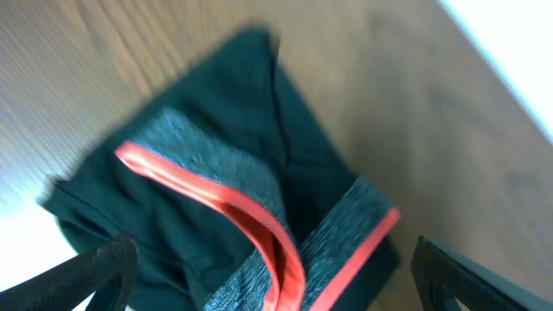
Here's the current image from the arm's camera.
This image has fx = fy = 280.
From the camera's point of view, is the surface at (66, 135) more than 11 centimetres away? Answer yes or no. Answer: Yes.
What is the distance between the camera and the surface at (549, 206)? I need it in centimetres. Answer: Approximately 31.9 centimetres.
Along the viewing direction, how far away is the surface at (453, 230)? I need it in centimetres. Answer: Approximately 28.5 centimetres.
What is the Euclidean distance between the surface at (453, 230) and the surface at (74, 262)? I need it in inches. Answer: Approximately 12.7 inches.
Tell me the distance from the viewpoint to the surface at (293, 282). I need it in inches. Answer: Approximately 6.7 inches.
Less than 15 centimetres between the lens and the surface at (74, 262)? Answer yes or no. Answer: Yes.
